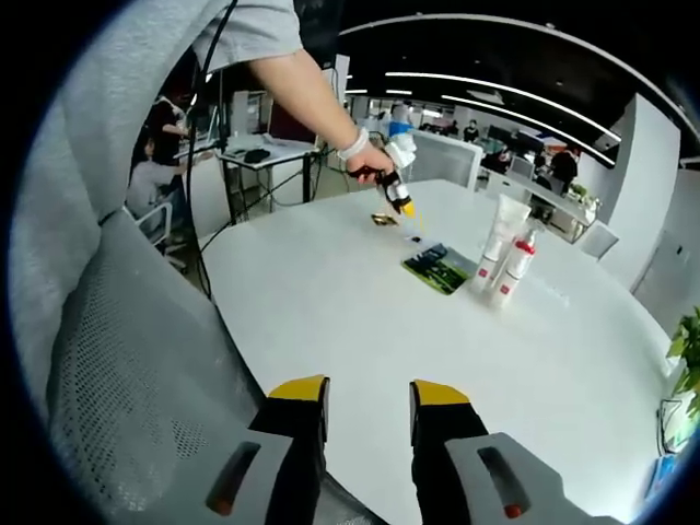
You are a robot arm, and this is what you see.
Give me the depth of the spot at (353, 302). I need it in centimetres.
35.7 centimetres, roughly.

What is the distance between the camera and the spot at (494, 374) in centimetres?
I'd estimate 26.7 centimetres.

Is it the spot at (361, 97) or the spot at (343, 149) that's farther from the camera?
The spot at (361, 97), it's more distant.

